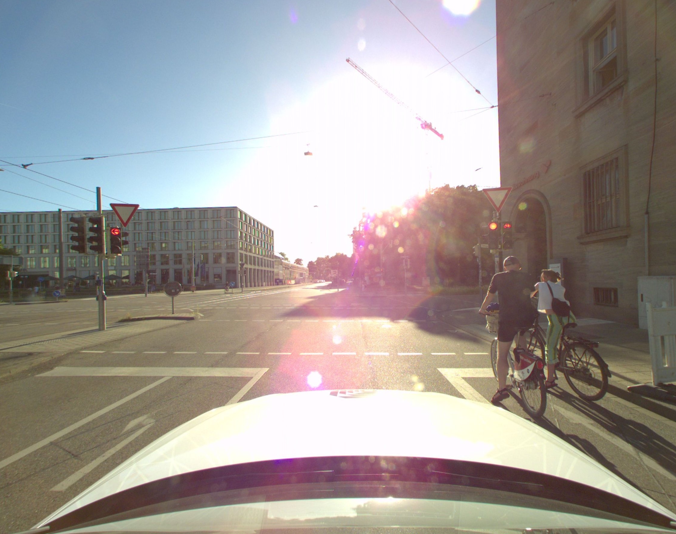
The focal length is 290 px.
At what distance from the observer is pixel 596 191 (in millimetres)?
8633

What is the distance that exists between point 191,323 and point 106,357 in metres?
4.60

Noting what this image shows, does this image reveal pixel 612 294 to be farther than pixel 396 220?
No

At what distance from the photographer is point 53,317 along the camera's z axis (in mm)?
14914

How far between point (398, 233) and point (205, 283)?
54945 mm

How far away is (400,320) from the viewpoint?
11154 mm

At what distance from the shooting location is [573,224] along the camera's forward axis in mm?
9566

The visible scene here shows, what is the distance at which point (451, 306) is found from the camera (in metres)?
16.3

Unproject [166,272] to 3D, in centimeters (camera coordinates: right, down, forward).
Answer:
(-4674, 156, 8171)

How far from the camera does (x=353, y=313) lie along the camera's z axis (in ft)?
45.2

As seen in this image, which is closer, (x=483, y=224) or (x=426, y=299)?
(x=426, y=299)

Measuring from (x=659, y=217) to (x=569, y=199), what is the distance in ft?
10.1

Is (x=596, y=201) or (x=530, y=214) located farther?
(x=530, y=214)

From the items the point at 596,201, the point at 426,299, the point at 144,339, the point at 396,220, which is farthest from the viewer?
the point at 396,220

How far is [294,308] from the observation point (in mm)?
16528

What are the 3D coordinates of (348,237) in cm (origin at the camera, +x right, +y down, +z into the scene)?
(203, -521, 5271)

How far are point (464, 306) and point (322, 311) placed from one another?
7.90 metres

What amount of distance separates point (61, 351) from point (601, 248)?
14389mm

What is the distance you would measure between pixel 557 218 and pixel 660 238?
146 inches

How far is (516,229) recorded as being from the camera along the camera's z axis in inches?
523

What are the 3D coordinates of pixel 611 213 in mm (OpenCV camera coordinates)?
(7836, -1501, 8110)

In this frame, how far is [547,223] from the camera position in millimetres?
10781

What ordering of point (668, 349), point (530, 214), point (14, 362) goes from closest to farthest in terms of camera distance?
point (668, 349), point (14, 362), point (530, 214)
